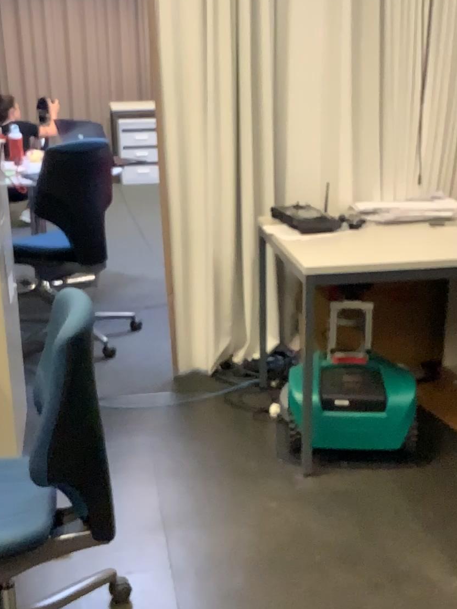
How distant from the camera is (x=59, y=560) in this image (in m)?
2.45

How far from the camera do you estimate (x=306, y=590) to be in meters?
2.39

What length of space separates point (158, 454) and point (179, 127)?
1.31 m

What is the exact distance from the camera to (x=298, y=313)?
3.86 meters

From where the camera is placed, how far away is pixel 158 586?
242 cm

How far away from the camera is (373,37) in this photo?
141 inches

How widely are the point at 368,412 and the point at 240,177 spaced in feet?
4.05

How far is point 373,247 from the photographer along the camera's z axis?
3.03 meters

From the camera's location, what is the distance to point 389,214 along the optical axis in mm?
3317

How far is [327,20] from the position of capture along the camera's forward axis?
3.52 metres

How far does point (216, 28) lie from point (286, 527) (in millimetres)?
1959

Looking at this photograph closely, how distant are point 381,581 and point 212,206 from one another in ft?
5.99

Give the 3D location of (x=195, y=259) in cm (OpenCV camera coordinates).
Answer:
(-14, -19, 372)

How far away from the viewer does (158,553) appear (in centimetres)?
257

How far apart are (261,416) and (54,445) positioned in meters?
1.69

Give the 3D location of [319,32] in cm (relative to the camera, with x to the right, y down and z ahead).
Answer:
(36, -109, 353)

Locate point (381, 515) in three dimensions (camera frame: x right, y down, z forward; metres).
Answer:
(0.47, 0.66, 2.74)
